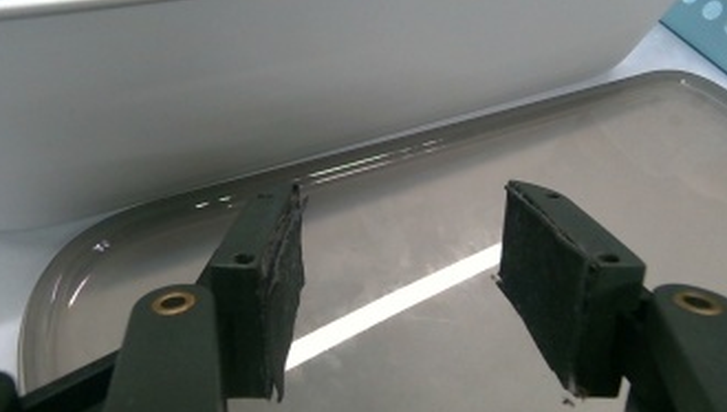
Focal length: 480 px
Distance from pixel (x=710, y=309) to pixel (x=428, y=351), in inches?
3.4
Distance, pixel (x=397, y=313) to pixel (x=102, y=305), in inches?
3.3
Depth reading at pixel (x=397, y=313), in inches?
5.7
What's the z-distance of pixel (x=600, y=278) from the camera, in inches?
2.7
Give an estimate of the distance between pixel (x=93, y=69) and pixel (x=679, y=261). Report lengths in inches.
7.8
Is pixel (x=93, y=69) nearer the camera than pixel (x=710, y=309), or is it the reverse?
pixel (x=710, y=309)
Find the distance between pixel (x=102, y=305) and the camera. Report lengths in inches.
5.1
